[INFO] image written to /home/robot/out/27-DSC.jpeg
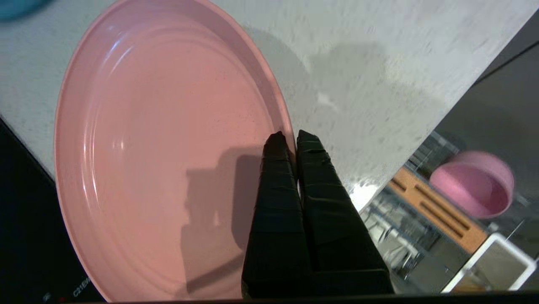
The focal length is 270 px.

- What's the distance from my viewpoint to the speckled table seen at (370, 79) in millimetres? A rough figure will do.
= 248
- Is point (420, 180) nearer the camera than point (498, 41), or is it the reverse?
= point (498, 41)
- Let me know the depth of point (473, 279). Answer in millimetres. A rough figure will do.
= 485
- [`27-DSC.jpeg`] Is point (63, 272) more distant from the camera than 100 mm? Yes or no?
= yes
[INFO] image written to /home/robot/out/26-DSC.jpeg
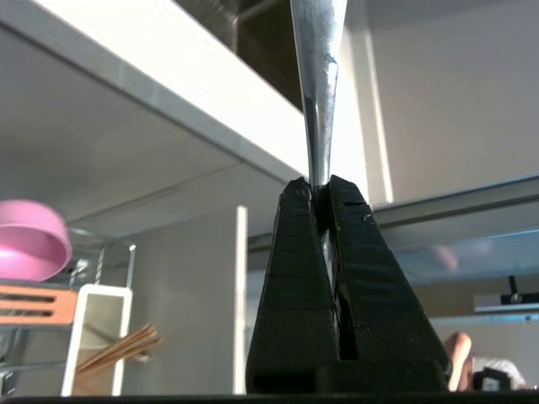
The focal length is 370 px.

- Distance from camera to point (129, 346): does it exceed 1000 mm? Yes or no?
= no
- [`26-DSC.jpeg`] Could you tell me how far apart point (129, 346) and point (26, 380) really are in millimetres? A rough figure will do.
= 179
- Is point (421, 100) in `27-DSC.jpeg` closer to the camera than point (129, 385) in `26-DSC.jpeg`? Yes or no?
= yes
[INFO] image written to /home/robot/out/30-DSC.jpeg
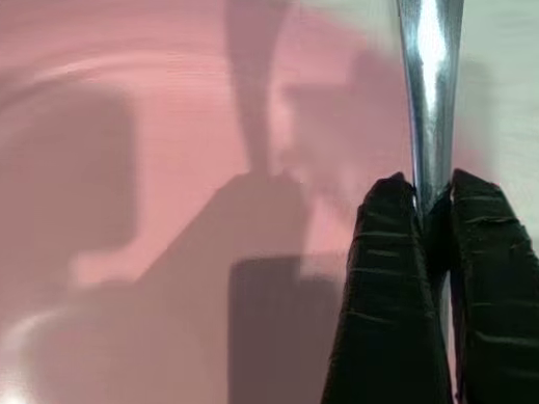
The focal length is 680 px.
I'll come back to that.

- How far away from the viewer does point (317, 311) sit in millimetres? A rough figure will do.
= 208
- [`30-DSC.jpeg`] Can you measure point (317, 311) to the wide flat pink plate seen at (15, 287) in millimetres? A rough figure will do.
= 86
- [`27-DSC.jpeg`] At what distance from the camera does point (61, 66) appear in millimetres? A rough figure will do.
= 287
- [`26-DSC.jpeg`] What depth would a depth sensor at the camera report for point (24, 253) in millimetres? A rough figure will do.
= 503
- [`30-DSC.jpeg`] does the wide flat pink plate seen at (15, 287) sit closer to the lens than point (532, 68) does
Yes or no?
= yes
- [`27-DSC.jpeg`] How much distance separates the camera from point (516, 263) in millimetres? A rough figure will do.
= 471
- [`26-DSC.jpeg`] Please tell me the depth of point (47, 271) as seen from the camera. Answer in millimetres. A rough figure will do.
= 515
